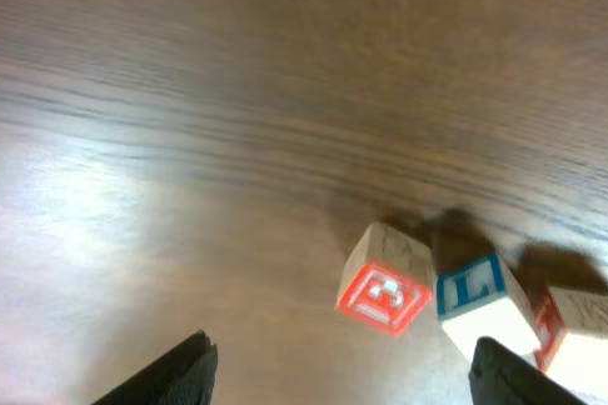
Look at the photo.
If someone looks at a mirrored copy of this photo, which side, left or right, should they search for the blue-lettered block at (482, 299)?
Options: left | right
left
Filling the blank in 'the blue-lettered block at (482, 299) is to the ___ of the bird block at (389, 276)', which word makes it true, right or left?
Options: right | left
right
